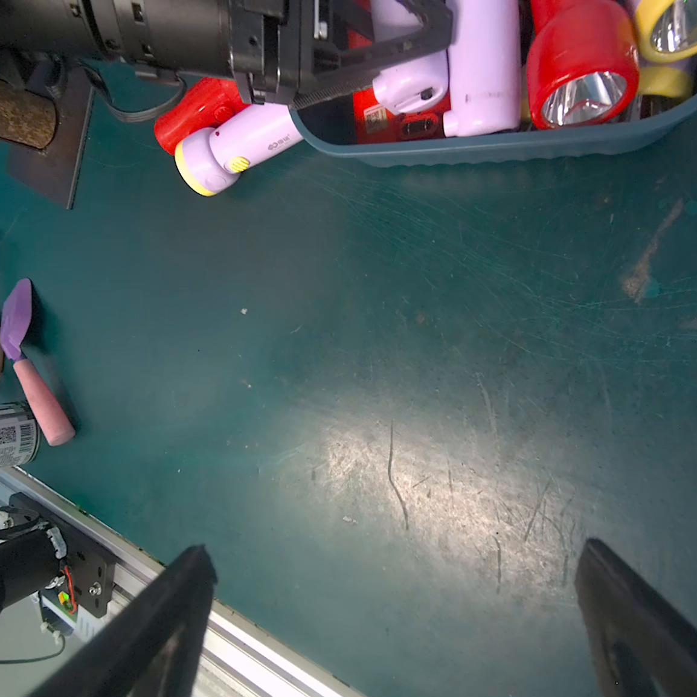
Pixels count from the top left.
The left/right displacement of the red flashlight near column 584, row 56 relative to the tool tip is 8.3 cm right.
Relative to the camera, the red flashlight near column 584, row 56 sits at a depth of 16.7 cm.
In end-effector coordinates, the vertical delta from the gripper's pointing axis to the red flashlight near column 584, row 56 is 11.4 cm up.
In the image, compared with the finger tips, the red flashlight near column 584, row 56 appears higher.
